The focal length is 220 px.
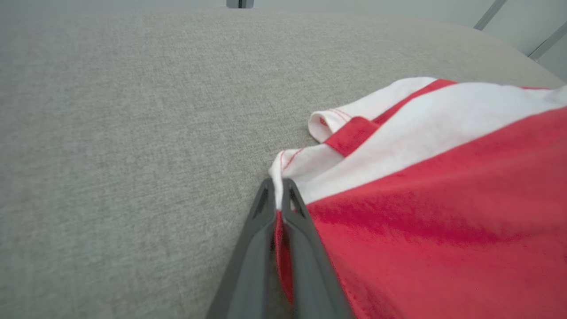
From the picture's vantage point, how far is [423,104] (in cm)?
11.6

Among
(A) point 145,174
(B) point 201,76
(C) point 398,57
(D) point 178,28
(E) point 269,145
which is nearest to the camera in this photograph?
(A) point 145,174

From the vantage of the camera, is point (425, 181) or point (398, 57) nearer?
point (425, 181)

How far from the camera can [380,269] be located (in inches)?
3.33

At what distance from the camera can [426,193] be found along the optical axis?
9.9 centimetres

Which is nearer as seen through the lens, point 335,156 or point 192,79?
point 335,156

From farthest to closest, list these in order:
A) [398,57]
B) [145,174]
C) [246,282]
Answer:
[398,57] → [145,174] → [246,282]

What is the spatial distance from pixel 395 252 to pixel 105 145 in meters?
0.137

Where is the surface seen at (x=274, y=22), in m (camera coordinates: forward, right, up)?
(0.218, -0.009, 0.150)

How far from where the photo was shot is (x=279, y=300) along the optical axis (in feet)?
0.254

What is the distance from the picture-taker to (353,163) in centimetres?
10.7

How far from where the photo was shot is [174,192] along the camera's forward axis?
9.2 cm

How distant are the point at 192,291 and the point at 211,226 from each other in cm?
2.4

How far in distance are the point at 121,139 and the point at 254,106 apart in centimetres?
7.0

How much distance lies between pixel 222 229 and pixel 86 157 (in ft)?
0.226

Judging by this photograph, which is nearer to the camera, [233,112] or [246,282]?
[246,282]

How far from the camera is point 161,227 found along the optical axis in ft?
0.274

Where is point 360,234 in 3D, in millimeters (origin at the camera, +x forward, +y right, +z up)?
(93, 33, -28)

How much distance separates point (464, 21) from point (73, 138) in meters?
1.183

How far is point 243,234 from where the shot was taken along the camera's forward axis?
0.073 meters

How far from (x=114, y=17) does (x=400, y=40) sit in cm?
29.4

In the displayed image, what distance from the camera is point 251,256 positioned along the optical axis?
2.55 inches

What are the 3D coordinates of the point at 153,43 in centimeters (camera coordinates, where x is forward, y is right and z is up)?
(15.2, -9.4, 9.1)
